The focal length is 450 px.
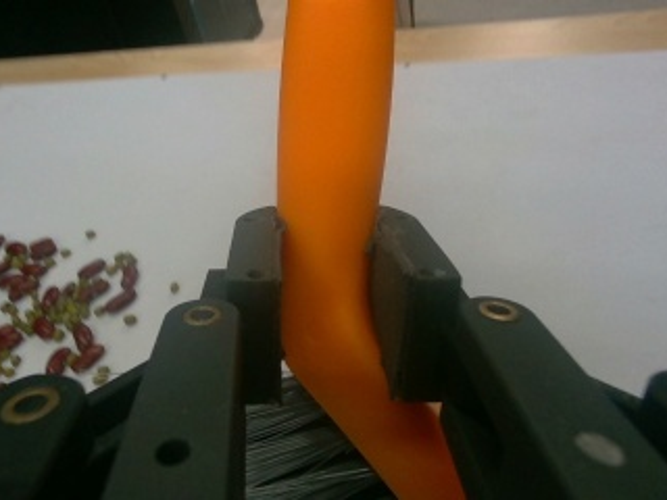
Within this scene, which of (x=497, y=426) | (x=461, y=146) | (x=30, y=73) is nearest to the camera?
(x=497, y=426)

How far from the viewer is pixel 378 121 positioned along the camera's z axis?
0.290ft

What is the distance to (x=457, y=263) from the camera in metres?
0.201

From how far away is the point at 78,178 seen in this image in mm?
290

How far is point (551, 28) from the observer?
36.0 cm

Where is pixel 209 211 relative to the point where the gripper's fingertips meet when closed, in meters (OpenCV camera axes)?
(-0.067, -0.028, 0.135)

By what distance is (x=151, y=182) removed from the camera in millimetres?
274

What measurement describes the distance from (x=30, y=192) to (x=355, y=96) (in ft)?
0.958

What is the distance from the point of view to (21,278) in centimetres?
22.8

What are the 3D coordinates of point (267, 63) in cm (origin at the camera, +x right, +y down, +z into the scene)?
(-5.9, -16.7, 40.0)

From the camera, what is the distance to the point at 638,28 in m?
0.342

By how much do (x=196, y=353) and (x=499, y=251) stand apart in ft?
0.553

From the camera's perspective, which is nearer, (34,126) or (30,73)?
(34,126)

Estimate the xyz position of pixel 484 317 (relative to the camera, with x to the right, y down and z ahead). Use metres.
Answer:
(0.023, 0.011, 0.073)

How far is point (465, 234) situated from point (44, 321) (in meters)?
0.202

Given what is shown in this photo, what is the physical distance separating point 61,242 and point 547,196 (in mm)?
258

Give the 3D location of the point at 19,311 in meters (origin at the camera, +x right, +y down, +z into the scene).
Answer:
(-0.159, 0.031, 0.214)

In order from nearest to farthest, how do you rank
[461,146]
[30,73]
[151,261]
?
[151,261] → [461,146] → [30,73]

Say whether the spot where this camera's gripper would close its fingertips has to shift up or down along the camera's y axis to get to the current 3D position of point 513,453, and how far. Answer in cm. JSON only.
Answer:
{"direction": "down", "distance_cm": 1.8}

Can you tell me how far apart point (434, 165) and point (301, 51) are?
174mm

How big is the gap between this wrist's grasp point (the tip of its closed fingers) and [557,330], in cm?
10.6

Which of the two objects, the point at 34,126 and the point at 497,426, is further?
the point at 34,126

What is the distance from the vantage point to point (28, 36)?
3.582ft

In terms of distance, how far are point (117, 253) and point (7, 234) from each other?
3.50 inches

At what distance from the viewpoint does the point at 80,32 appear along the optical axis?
1.170 m

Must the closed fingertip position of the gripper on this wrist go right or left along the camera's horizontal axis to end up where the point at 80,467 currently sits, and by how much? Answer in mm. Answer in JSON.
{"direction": "left", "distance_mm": 30}
